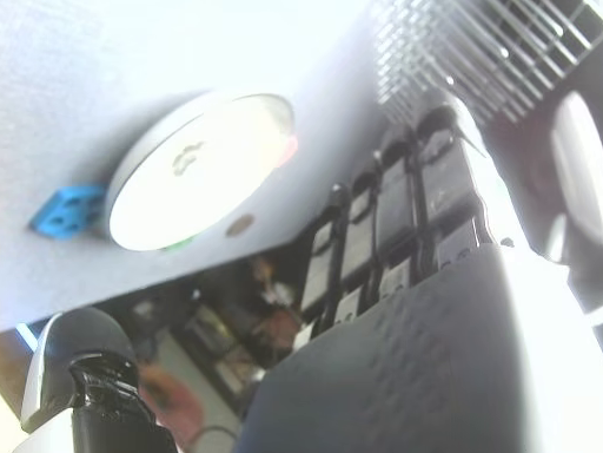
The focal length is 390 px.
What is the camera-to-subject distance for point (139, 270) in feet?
1.487

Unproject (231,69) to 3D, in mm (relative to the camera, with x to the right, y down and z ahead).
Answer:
(-49, -110, 287)

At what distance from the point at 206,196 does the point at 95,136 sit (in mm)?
147

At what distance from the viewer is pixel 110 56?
8.32 inches

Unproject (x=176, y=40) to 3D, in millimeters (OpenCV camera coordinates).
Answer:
(-70, -104, 233)

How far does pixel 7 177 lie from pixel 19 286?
131 millimetres

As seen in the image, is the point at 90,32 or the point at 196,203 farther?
the point at 196,203

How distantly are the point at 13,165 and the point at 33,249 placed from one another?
93 millimetres

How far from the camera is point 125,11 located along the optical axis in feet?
0.650

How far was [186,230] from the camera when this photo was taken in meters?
0.407

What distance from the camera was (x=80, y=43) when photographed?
0.638 ft

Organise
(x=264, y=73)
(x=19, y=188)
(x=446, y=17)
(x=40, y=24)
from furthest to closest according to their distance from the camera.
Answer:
(x=446, y=17)
(x=264, y=73)
(x=19, y=188)
(x=40, y=24)

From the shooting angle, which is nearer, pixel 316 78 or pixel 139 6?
pixel 139 6

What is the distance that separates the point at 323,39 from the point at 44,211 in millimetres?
250

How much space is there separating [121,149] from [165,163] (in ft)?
0.106

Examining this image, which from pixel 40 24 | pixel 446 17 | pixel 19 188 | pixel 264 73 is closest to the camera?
pixel 40 24

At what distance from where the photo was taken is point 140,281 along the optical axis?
0.481 meters

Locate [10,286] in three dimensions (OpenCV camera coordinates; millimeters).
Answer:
(-223, 46, 305)

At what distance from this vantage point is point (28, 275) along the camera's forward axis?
1.023 ft

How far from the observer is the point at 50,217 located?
265 millimetres

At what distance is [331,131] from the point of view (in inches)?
20.75

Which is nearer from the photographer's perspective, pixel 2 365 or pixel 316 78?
pixel 316 78

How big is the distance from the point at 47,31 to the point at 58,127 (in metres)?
0.058
